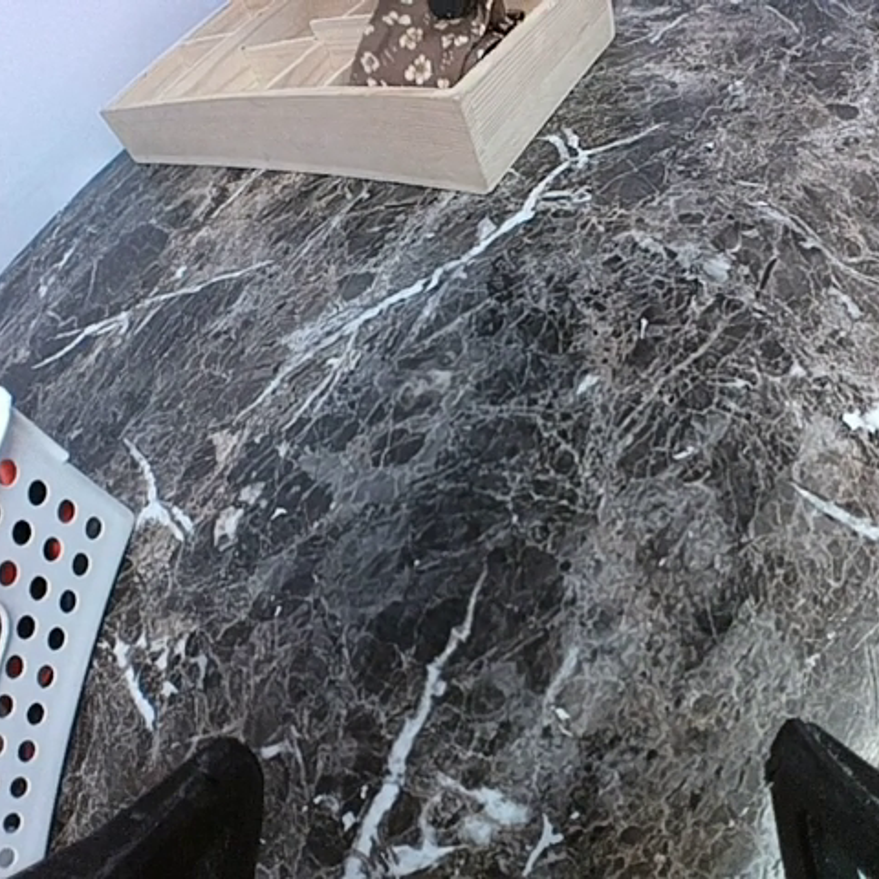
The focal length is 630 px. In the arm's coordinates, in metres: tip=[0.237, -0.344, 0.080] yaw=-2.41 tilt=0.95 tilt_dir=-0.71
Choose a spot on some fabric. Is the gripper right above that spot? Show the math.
Fabric: pixel (411, 46)
Going straight down, the gripper lands at: (566, 771)
Gap right in the image ~ -0.041 m
Gap up in the image ~ 0.273 m
Image right, in the arm's axes = (cos(yaw), sin(yaw)) = (cos(-2.41), sin(-2.41)) = (-0.744, -0.668)
Image up, in the arm's axes = (-sin(yaw), cos(yaw)) = (0.668, -0.744)
Move = gap right * image right + gap up * image up = -0.041 * (-0.744, -0.668) + 0.273 * (0.668, -0.744) = (0.213, -0.176) m
Goal = tip + move = (0.237, -0.344) + (0.213, -0.176) = (0.450, -0.520) m
Length of the move = sqrt(0.213**2 + (-0.176)**2) = 0.276 m
Lined up (within 0.02 m)? 0.276 >= 0.02, so no
